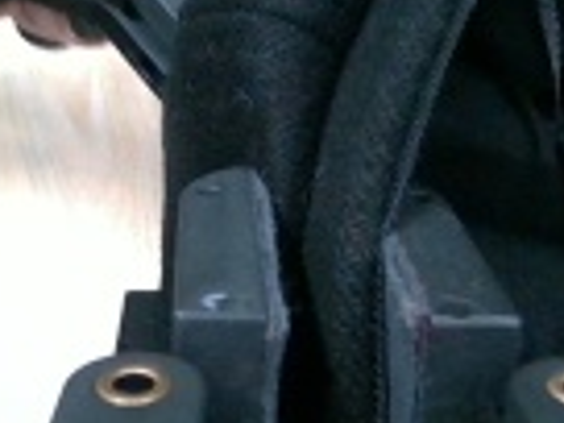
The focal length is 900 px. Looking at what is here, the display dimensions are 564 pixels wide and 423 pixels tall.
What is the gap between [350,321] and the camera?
8.7 cm

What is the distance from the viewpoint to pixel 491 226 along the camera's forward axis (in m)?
0.168

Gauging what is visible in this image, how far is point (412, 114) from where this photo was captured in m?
0.090

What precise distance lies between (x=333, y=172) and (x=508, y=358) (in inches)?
1.03

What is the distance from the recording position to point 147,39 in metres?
0.182

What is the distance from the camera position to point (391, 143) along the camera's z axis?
0.089m

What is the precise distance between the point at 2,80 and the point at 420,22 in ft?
1.044

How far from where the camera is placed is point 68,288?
1.027ft

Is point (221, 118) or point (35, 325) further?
point (35, 325)

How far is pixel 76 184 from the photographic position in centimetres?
34.1

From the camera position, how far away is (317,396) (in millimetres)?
90

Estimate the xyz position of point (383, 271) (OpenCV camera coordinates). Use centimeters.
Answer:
(0.9, 0.5, 8.4)

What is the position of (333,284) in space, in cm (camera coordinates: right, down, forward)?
(0.5, 0.7, 8.8)

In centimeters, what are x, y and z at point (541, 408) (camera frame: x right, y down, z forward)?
(1.9, 1.4, 6.8)

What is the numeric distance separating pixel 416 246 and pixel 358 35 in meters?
0.026

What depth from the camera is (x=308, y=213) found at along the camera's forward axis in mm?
94

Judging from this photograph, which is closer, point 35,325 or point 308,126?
point 308,126

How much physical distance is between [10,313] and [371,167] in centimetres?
24.4

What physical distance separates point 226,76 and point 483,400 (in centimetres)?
4.3

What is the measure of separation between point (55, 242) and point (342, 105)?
0.249 metres
